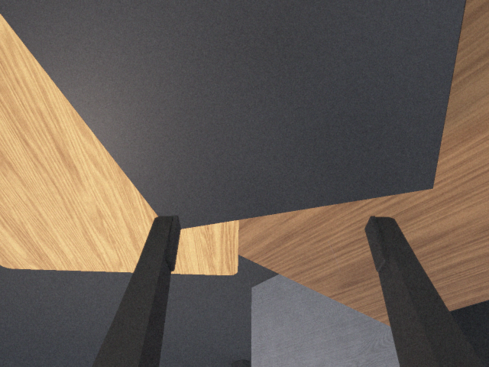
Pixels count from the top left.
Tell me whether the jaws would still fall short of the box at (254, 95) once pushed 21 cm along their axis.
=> no
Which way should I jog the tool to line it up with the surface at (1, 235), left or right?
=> I'd say left.
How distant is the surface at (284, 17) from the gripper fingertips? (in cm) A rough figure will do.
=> 9 cm.
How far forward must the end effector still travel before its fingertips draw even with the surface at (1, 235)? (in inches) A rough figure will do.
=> Close to 5 in.
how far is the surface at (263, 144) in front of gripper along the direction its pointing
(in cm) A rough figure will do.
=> Approx. 8 cm.
